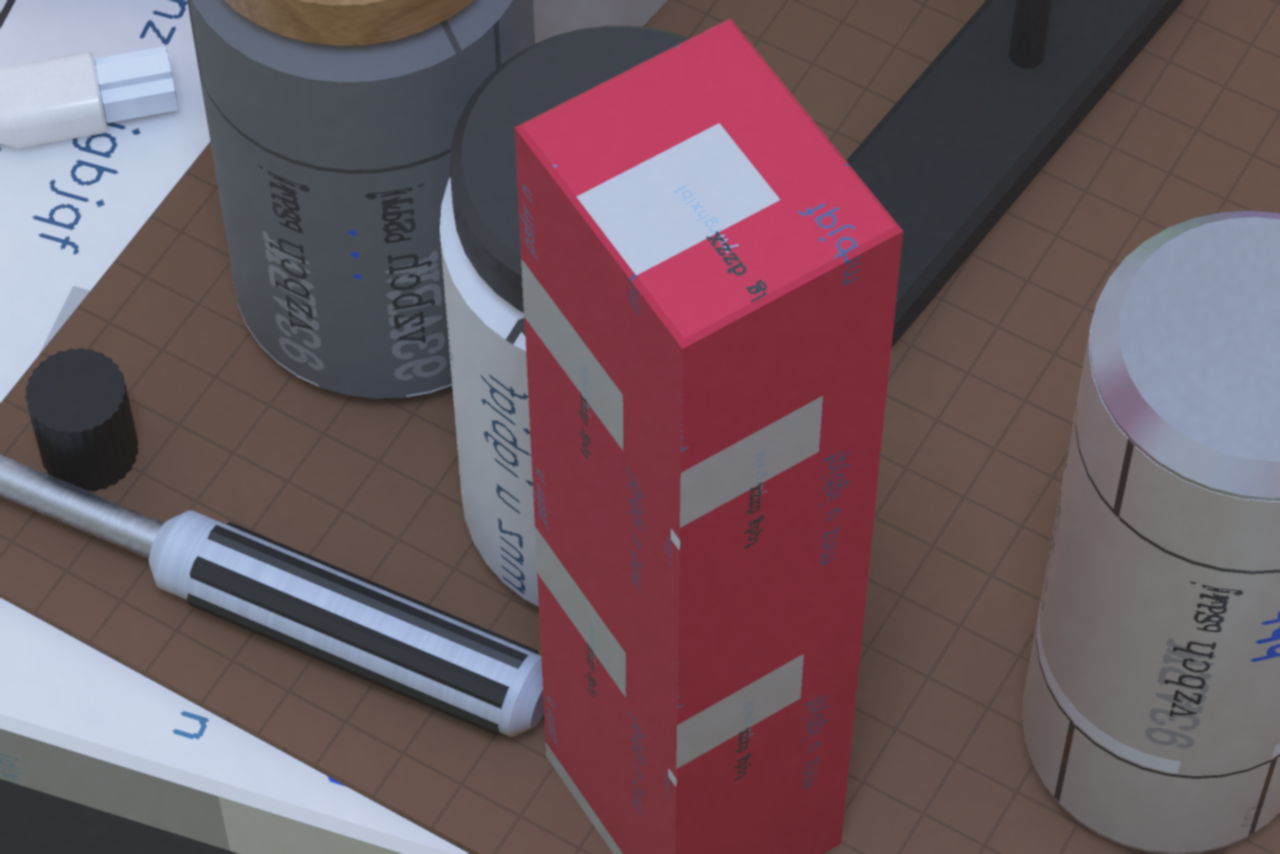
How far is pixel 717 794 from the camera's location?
637 millimetres

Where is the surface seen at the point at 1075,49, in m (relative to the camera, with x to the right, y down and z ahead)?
(0.088, -0.076, 0.767)

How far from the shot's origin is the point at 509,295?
0.626 meters

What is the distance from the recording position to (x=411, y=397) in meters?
0.738

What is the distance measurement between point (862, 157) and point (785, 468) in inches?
8.14

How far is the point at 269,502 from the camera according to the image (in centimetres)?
72.6

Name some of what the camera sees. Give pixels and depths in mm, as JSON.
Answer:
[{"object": "box", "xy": [702, 448], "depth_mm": 537}, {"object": "cap", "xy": [82, 419], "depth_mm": 710}]

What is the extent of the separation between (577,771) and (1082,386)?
0.438ft

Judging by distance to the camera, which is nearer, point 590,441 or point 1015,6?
point 590,441

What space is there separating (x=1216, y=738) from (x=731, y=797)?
8.3 cm

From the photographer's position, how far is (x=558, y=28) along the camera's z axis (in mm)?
749

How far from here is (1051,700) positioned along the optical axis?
26.22 inches

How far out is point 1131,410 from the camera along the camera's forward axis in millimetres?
581

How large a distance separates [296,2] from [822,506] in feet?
0.433

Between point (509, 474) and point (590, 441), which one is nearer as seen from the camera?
point (590, 441)

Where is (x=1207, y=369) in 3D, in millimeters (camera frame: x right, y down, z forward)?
(87, -9, 582)

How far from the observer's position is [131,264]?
2.476 feet

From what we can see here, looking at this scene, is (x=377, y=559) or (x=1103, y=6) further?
(x=1103, y=6)
